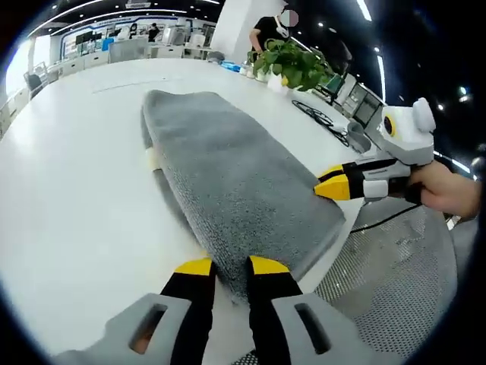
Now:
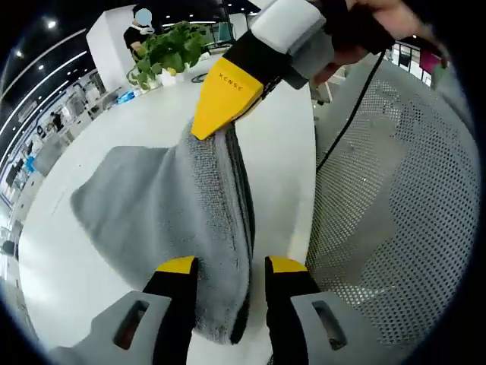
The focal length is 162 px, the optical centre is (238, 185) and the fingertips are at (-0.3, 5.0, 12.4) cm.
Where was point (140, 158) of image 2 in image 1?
[245, 122]
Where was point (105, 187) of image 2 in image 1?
[197, 112]
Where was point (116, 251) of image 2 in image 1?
[178, 167]
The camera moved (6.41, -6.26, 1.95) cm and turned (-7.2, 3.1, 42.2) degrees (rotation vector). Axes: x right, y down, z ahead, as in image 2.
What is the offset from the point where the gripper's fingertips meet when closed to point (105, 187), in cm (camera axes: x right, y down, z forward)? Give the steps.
In image 1: (197, 112)
Lens distortion: large, but it has little effect on this depth
With the camera's turn undone = (197, 112) rotated by (7.2, -3.1, -42.2) degrees = (137, 140)
Parallax in y = 140 - 187 = -47 px
Pixels from centre = 140 - 185 = -45 px
Depth = (focal length * move down - pixels from centre * move ahead) / parallax = (162 * (-6.26) - (-45) * 1.95) / (-47) = (-1014.12 - (-87.75)) / (-47) = -926.37 / (-47) = 19.7 cm
Right of the camera ~ -21.7 cm
Down from the camera ~ 0.3 cm
From the fingertips = (right, down, depth) - fingertips = (-21.7, 0.3, 19.7) - (-0.3, 5.0, 12.4) = (-21.4, -4.7, 7.3) cm
If I closed now, would that point be between the fingertips? no
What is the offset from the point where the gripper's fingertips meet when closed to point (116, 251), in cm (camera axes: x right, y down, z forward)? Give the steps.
In image 1: (178, 167)
Lens distortion: too large to triangulate
Depth ~ 13.6 cm
Right of the camera ~ -14.2 cm
Down from the camera ~ 7.6 cm
From the fingertips = (right, down, depth) - fingertips = (-14.2, 7.6, 13.6) - (-0.3, 5.0, 12.4) = (-13.9, 2.6, 1.2) cm
If I closed now, would that point be between the fingertips? no
